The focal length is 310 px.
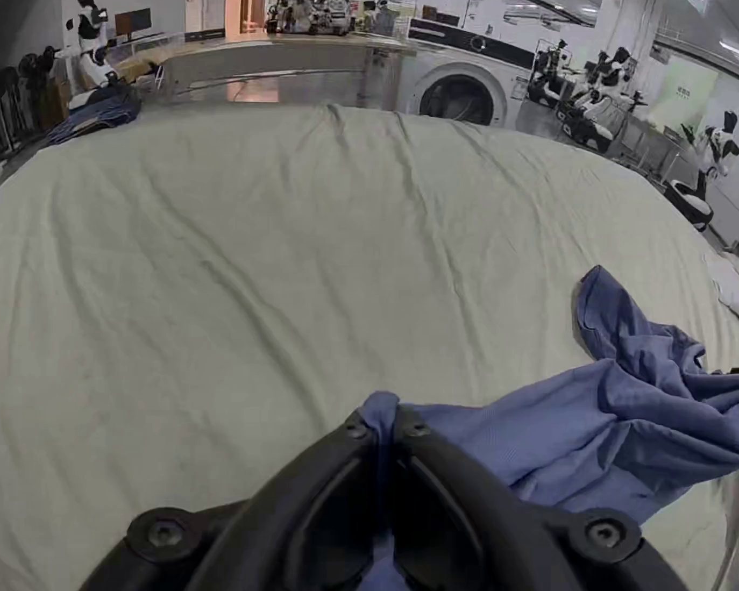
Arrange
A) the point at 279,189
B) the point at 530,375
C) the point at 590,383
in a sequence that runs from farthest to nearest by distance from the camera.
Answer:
the point at 279,189 → the point at 530,375 → the point at 590,383

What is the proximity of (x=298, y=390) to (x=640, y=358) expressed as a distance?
0.350 m

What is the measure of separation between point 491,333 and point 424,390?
0.308 ft

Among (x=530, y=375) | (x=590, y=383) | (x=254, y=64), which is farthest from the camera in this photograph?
(x=254, y=64)

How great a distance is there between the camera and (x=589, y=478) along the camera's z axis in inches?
6.47

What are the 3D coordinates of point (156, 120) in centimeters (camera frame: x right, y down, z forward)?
(-50.6, -39.9, 52.7)

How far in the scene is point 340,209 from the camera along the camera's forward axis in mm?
368

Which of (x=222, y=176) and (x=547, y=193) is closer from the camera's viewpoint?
(x=222, y=176)

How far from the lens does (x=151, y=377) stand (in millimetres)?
199

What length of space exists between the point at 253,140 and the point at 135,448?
0.504 metres

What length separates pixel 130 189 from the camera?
34.0 cm

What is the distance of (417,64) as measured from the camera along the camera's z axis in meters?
0.997

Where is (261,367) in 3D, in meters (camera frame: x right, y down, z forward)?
(-0.084, 0.056, 0.226)

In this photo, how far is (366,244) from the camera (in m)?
0.333

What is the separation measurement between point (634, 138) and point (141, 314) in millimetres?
6508

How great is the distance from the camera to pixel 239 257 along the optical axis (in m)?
0.292

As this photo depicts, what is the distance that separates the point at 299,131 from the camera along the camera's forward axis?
52.7cm

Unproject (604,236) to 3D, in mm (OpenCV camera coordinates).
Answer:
(413, -96, 428)

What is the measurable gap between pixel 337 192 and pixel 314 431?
30.0 cm

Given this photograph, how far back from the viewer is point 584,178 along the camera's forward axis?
600 millimetres

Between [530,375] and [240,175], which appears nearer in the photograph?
[530,375]

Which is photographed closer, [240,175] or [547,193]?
[240,175]

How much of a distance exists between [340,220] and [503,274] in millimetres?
202
